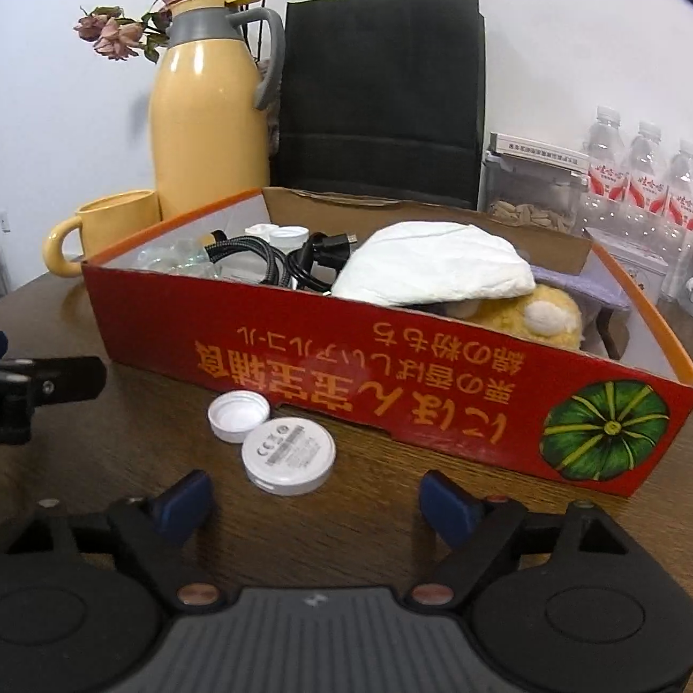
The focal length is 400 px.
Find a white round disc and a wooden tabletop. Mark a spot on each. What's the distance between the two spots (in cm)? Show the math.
White round disc: at (288, 456), depth ≈ 16.7 cm
Wooden tabletop: at (49, 452), depth ≈ 17.5 cm
Difference across the image ≈ 13.0 cm
Depth difference = 17.5 − 16.7 = 0.8 cm
Straight-line distance = √(difference across the image² + depth difference²) = √(13.0² + 0.8²) = 13.0 cm
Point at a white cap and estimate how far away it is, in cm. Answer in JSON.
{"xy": [239, 416], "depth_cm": 18.8}
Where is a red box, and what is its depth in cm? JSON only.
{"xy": [424, 383], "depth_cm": 15.7}
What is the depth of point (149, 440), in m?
0.185
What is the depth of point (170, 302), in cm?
18.4
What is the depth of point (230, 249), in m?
0.279
